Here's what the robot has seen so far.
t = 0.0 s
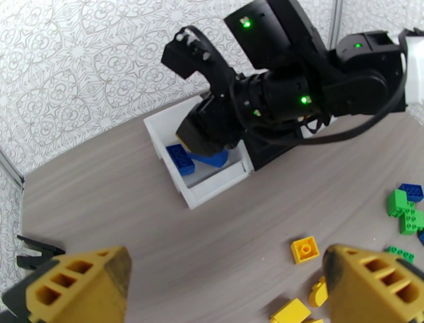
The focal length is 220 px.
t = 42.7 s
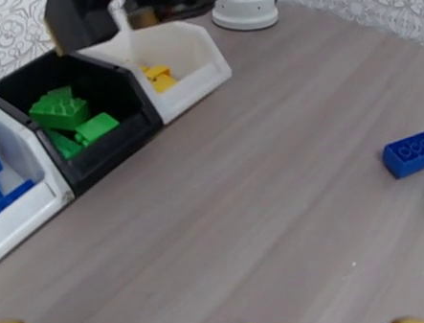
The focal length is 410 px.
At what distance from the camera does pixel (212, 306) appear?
11.1 in

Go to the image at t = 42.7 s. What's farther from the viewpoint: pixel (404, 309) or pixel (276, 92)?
pixel (276, 92)

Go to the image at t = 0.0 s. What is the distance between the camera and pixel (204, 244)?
12.3 in

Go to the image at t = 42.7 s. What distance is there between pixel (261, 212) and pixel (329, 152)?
4.3 in

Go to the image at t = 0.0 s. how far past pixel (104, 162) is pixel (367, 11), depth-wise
2.9 in

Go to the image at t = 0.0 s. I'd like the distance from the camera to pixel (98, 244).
12.2 in

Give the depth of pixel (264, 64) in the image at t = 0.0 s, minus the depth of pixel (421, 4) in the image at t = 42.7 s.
-16.9 in

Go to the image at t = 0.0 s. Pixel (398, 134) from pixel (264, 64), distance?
19.6 in

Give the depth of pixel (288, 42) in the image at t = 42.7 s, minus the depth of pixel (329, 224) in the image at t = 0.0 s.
11.0 in

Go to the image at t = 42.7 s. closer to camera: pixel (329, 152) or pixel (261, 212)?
pixel (261, 212)

